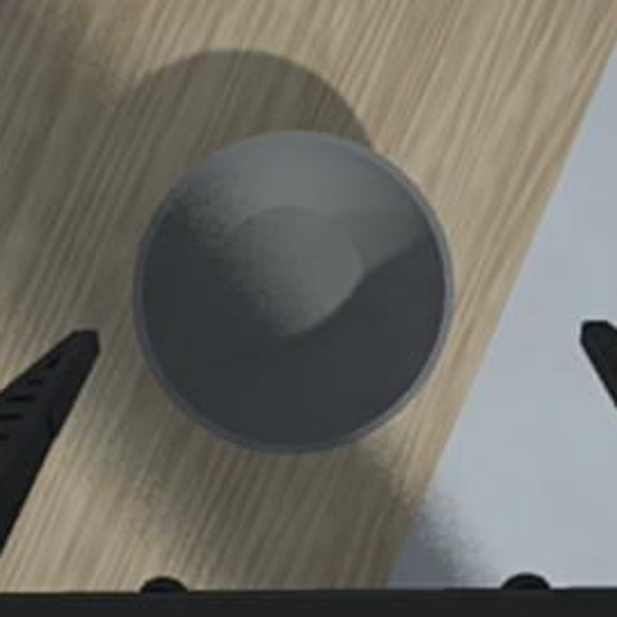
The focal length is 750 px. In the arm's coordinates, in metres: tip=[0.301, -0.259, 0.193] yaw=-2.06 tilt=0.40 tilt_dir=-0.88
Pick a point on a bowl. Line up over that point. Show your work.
Bowl: at (293, 293)
Going straight down, the gripper lands at: (281, 272)
Gap right in the picture ≈ 0.004 m
Gap up in the picture ≈ -0.008 m
Picture right, in the arm's axes = (cos(yaw), sin(yaw)) = (cos(-2.06), sin(-2.06)) = (-0.470, -0.883)
Picture up, in the arm's axes = (-sin(yaw), cos(yaw)) = (0.883, -0.470)
Move = gap right × picture right + gap up × picture up = 0.004 × (-0.470, -0.883) + (-0.008) × (0.883, -0.470) = (-0.009, 0.000) m
Target = tip + move = (0.301, -0.259) + (-0.009, 0.000) = (0.292, -0.259) m
Length of the move = √((-0.009)² + 0.000²) = 0.009 m
Already lined up (within 0.02 m)? 0.009 < 0.02, so yes
